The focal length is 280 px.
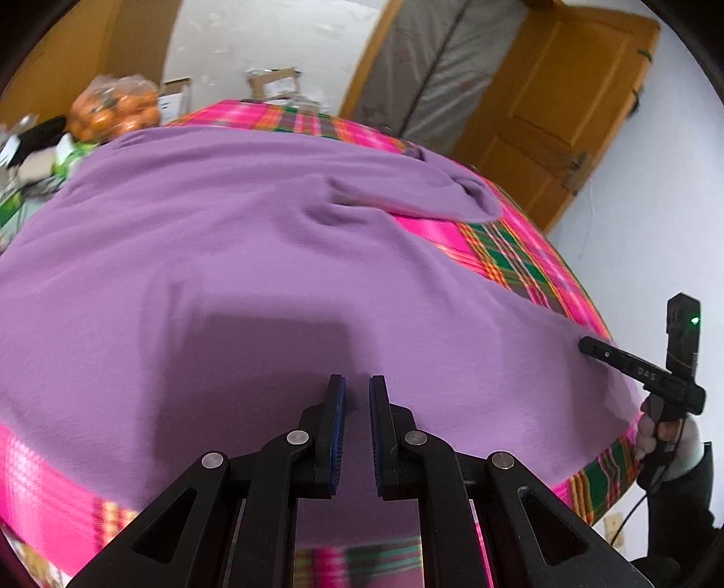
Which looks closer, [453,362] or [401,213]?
[453,362]

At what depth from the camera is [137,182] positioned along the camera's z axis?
0.168 meters

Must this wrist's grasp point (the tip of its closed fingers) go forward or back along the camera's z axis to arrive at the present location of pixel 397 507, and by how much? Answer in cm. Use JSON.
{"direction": "back", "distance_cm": 3.1}

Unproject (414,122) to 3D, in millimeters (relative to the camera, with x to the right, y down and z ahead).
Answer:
(344, -1198, 1452)

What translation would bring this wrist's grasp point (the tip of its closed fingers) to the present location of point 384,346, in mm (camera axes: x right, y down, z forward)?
(14, -15, 24)

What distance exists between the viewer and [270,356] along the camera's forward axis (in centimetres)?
12.8

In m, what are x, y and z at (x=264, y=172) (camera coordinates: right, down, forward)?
(-0.092, -0.133, 0.234)

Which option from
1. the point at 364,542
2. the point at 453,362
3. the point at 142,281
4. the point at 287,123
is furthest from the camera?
the point at 287,123

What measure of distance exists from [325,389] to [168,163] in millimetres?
262

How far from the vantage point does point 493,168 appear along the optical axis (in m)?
1.207

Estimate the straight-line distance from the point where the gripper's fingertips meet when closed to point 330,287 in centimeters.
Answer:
6.2

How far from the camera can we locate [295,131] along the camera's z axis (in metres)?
0.369

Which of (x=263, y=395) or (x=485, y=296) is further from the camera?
(x=485, y=296)

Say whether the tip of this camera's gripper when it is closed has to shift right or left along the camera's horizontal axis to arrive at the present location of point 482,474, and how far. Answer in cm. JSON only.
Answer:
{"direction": "right", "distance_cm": 3.6}

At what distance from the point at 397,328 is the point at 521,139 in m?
1.410

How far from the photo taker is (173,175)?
0.188 metres

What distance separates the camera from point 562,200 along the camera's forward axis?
800 millimetres

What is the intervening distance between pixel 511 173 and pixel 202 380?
1.441 meters

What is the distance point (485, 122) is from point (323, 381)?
180.7 centimetres

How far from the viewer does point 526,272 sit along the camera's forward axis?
0.318m

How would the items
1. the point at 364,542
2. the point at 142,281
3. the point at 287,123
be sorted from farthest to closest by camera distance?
the point at 287,123, the point at 142,281, the point at 364,542

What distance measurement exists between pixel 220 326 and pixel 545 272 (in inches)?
16.76

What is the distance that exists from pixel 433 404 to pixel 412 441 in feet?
0.229

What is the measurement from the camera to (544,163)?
0.872m

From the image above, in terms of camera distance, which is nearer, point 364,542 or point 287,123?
point 364,542

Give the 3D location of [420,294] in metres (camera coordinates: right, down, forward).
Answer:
(0.041, -0.011, 0.186)

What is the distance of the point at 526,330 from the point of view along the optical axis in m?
0.216
